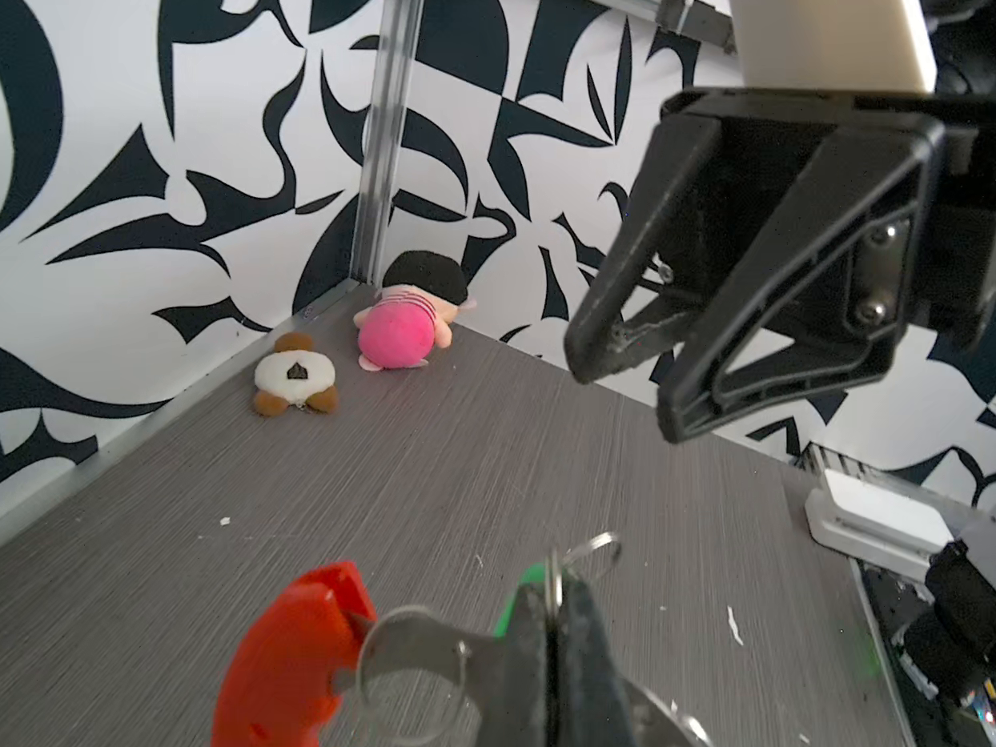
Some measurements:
> Estimate the physical length of the pink plush toy from the picture.
1) 171 mm
2) 373 mm
1)
> Exceeds 50 mm in width: the pink plush toy?
1) Yes
2) No
1)
> Compute the depth of the pink plush toy in camera coordinates.
1) 640 mm
2) 1276 mm
1)
